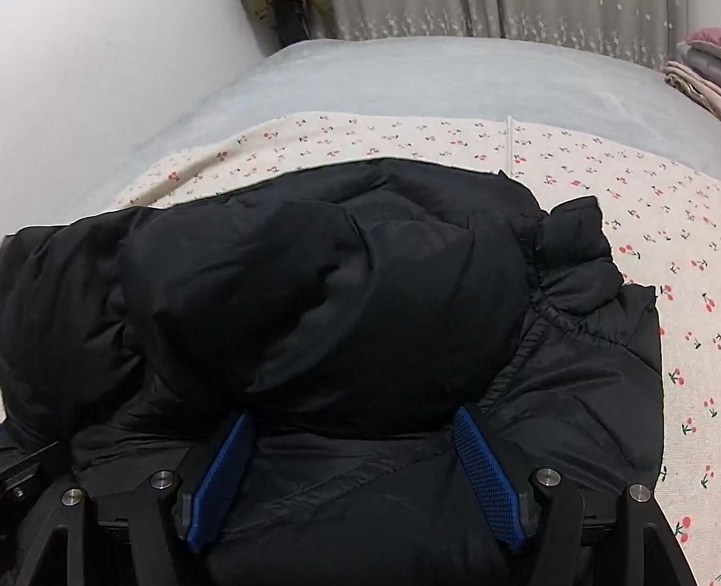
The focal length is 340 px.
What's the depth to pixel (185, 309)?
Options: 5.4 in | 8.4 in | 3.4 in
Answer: 3.4 in
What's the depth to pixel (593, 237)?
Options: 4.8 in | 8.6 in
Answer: 4.8 in
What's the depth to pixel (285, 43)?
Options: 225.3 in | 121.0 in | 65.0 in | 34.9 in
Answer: 65.0 in
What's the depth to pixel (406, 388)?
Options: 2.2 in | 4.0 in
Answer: 4.0 in
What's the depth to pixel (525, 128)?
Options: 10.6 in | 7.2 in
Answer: 10.6 in
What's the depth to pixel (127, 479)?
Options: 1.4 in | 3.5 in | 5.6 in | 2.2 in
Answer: 3.5 in
